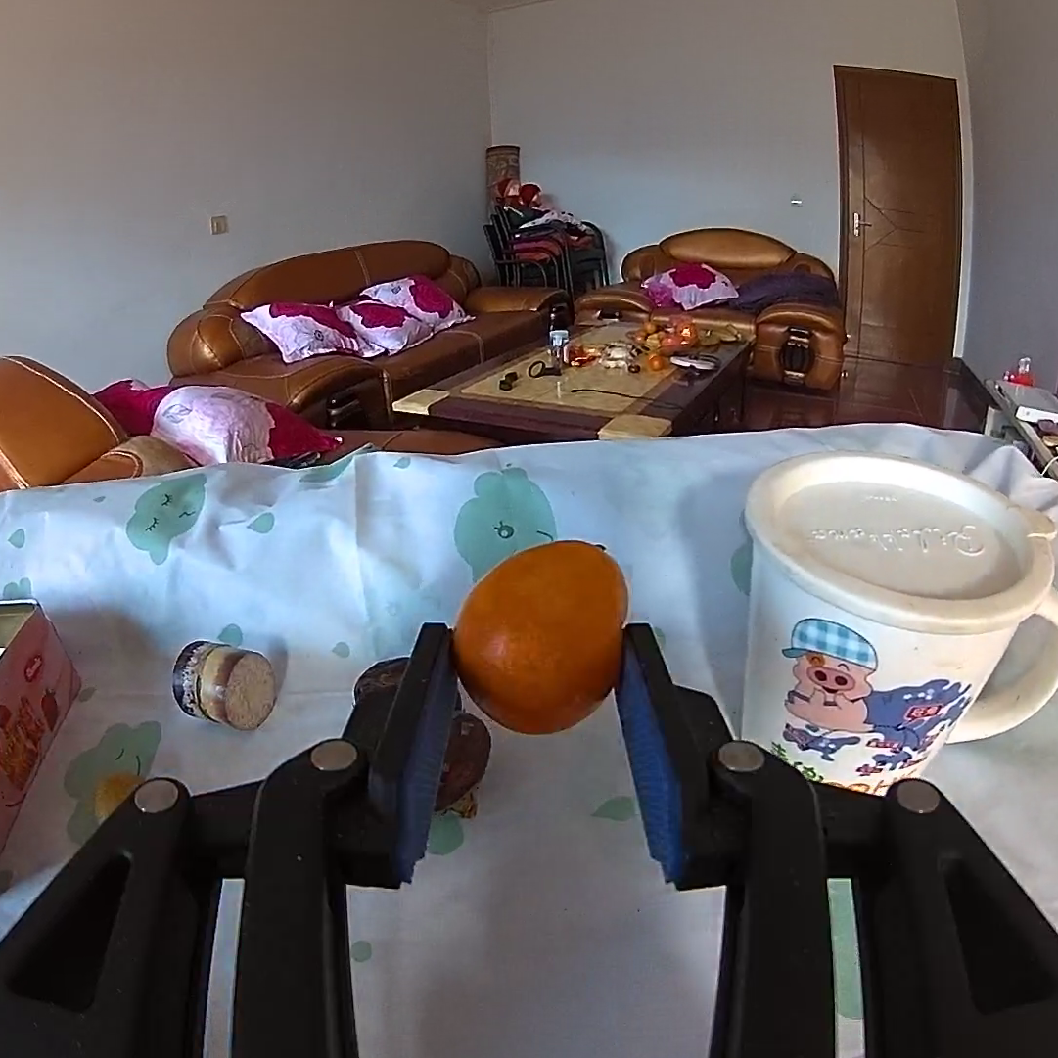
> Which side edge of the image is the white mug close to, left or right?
right
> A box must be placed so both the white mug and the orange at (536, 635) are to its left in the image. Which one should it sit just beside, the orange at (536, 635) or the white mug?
the white mug
